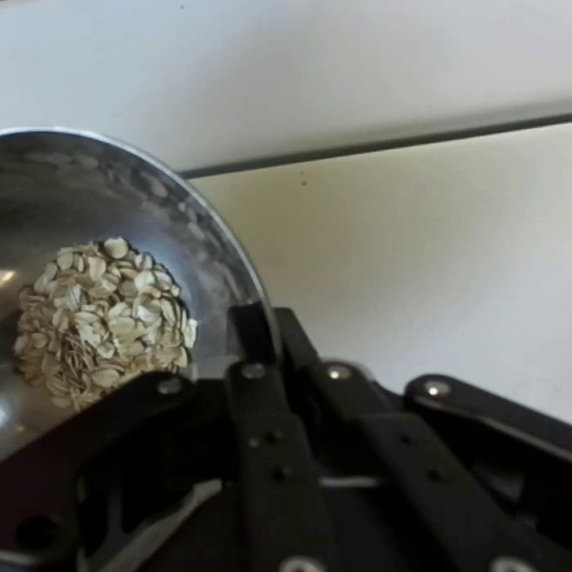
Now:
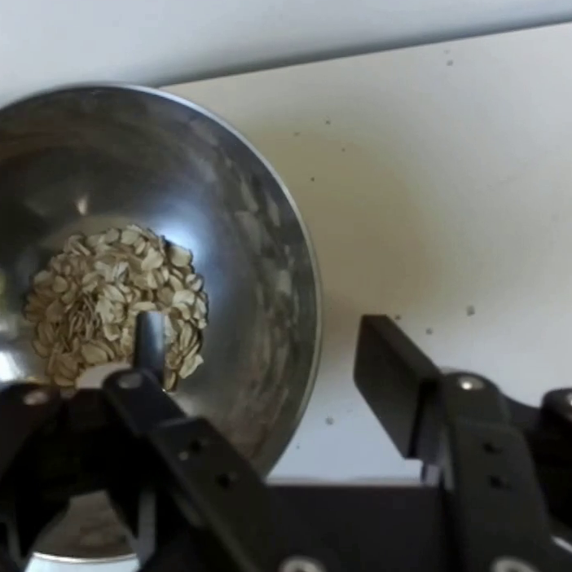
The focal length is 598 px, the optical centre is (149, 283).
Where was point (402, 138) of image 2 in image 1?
[263, 239]
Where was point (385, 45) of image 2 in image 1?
[248, 158]
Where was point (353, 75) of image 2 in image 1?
[222, 185]
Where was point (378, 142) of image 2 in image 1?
[244, 243]
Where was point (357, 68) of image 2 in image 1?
[225, 179]
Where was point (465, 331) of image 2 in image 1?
hidden
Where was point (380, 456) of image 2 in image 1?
hidden
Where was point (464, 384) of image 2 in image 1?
on the gripper
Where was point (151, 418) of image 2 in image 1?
on the gripper
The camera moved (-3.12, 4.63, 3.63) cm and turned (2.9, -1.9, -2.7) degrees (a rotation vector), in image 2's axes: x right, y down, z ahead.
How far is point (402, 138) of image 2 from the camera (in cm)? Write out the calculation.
Same point in image 1: (263, 239)
Lens distortion: small
Without the rotation = (263, 239) rotated by (-2.9, 1.9, 2.7) degrees = (285, 275)
Shift in y = 275 - 138 = 137 px
Pixels from centre = 275 - 283 = -8 px
Depth = (focal length * move down - pixels from centre * move ahead) / shift = (598 * 4.63 - (-8) * 3.63) / 137 = (2768.74 - (-29.04)) / 137 = 2797.78 / 137 = 20.4 cm
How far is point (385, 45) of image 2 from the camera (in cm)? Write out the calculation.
Same point in image 1: (248, 158)
Lens distortion: small
Without the rotation = (248, 158) rotated by (-2.9, 1.9, 2.7) degrees = (273, 194)
Shift in y = 194 - 45 = 149 px
Pixels from centre = 194 - 283 = -89 px
Depth = (focal length * move down - pixels from centre * move ahead) / shift = (598 * 4.63 - (-89) * 3.63) / 149 = (2768.74 - (-323.07)) / 149 = 3091.81 / 149 = 20.8 cm
